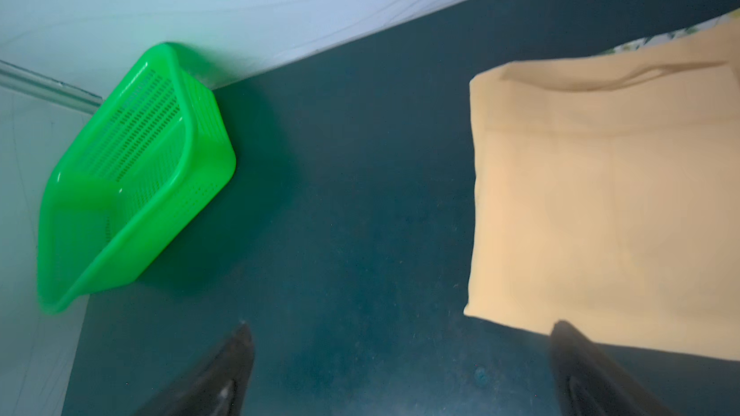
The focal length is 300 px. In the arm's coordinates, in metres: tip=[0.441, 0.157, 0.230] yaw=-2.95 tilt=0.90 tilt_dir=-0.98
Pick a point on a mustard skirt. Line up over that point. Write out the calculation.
Mustard skirt: pixel (631, 207)
Spot straight below the gripper: (493, 302)
Error right in the image ~ 0.108 m
Error up in the image ~ 0.065 m
Image right, in the arm's axes = (cos(yaw), sin(yaw)) = (cos(-2.95), sin(-2.95)) = (-0.982, -0.190)
Image up, in the arm's axes = (-sin(yaw), cos(yaw)) = (0.190, -0.982)
Move = error right * image right + error up * image up = 0.108 * (-0.982, -0.190) + 0.065 * (0.190, -0.982) = (-0.094, -0.084) m
Goal = tip + move = (0.441, 0.157) + (-0.094, -0.084) = (0.347, 0.073) m
Length of the move = sqrt((-0.094)**2 + (-0.084)**2) = 0.126 m
Already lined up (within 0.02 m)? 0.126 >= 0.02, so no
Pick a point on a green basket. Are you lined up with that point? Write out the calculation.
Green basket: pixel (209, 151)
Spot straight below the gripper: (493, 302)
Error right in the image ~ -0.350 m
Error up in the image ~ 0.176 m
Image right, in the arm's axes = (cos(yaw), sin(yaw)) = (cos(-2.95), sin(-2.95)) = (-0.982, -0.190)
Image up, in the arm's axes = (-sin(yaw), cos(yaw)) = (0.190, -0.982)
Move = error right * image right + error up * image up = -0.350 * (-0.982, -0.190) + 0.176 * (0.190, -0.982) = (0.377, -0.106) m
Goal = tip + move = (0.441, 0.157) + (0.377, -0.106) = (0.818, 0.051) m
Length of the move = sqrt(0.377**2 + (-0.106)**2) = 0.392 m
Lined up (within 0.02 m)? 0.392 >= 0.02, so no
